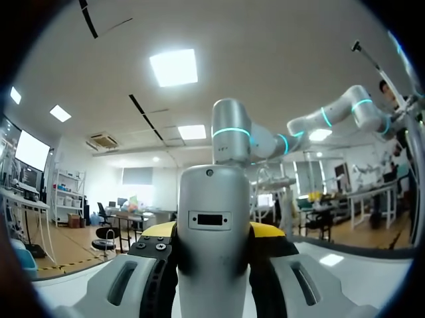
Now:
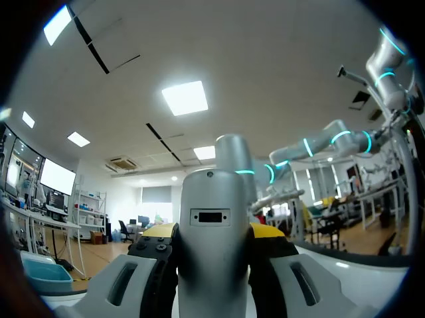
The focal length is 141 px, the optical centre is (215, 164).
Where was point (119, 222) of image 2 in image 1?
[97, 204]
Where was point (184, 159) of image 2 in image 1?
[168, 138]
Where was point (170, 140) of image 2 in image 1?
[154, 115]
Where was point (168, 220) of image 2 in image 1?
[146, 204]
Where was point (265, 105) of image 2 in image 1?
[261, 85]
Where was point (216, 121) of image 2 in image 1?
[205, 97]
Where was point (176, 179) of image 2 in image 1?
[158, 160]
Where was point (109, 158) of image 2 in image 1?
[90, 135]
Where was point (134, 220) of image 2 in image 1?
[113, 203]
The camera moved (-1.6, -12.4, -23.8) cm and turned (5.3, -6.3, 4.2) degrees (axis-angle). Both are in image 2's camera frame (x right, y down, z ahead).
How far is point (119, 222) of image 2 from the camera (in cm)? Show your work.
Match in image 1: (97, 204)
Lens distortion: too large to triangulate
Depth ≈ 392.4 cm
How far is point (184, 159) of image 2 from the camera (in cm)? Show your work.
Match in image 1: (168, 138)
Lens distortion: small
Corrected for the turn = (168, 138) rotated by (-5.3, 6.3, -4.2) degrees = (184, 155)
Disparity in y = 155 - 159 = -4 px, too small to triangulate
Depth ≈ 383.0 cm
